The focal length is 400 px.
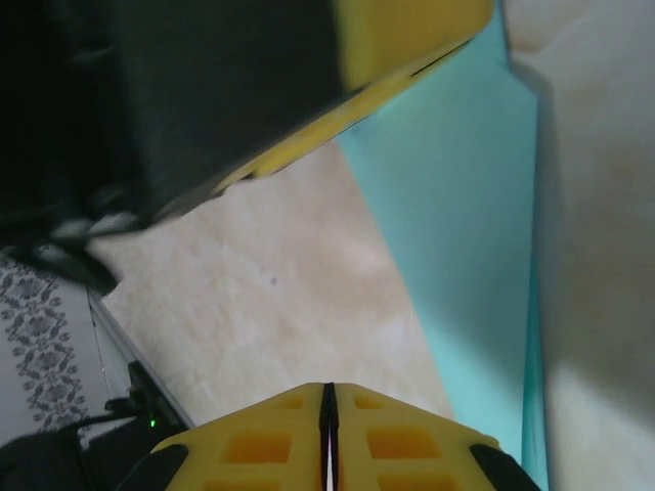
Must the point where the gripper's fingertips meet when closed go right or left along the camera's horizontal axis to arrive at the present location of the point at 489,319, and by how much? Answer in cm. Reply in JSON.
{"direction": "right", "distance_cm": 4.3}

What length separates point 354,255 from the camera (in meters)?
0.141

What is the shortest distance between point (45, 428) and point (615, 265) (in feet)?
2.553

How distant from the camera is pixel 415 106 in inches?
4.30

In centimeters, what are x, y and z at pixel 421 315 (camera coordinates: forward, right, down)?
(12.5, 2.9, 2.0)

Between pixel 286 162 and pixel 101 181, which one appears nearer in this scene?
pixel 101 181

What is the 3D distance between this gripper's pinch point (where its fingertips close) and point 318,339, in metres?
0.076

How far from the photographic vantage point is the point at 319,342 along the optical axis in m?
0.169

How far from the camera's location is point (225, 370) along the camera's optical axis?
0.256 meters

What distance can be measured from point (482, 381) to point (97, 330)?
25.06 inches

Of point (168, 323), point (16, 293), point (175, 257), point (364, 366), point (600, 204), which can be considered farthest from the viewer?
point (16, 293)

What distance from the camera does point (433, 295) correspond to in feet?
0.392

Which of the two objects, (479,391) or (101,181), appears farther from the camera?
(479,391)

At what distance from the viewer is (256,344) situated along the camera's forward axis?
21.5 centimetres

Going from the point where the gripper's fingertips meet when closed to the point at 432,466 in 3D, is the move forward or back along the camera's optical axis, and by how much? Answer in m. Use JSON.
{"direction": "back", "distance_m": 0.036}

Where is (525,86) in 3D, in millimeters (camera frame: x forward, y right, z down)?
(88, 43, -36)

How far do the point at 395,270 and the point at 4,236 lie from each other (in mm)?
98

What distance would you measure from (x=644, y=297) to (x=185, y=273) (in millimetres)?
249

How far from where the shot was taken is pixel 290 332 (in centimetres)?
18.6

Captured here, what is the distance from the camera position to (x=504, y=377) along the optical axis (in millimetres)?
108

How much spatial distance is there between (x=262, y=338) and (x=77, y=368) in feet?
1.847

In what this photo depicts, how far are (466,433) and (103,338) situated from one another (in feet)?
2.031

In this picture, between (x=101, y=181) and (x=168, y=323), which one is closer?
(x=101, y=181)

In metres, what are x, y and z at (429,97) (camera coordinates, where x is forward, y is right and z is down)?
(0.106, 0.027, -0.040)

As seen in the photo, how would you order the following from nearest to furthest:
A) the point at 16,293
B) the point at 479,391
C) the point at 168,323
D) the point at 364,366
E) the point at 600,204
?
1. the point at 600,204
2. the point at 479,391
3. the point at 364,366
4. the point at 168,323
5. the point at 16,293

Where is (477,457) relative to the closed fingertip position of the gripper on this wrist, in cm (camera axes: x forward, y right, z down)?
(-3.4, 2.2, -0.4)

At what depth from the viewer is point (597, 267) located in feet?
0.279
